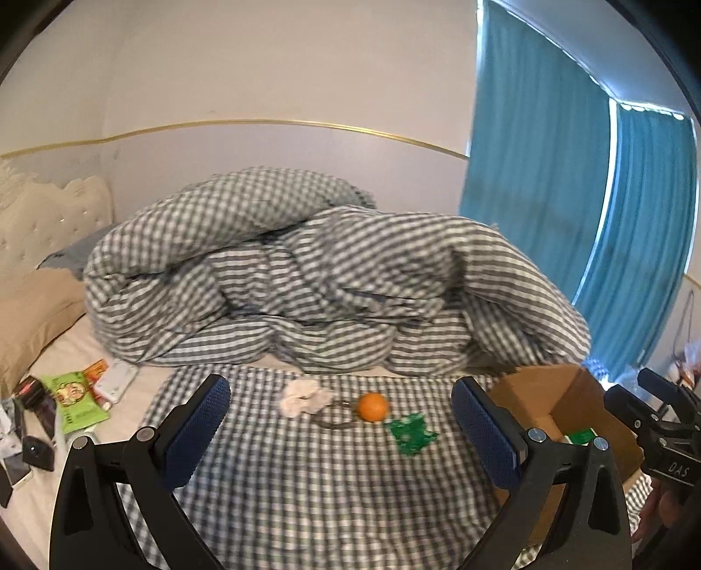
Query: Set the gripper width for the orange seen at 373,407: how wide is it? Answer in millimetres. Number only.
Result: 60
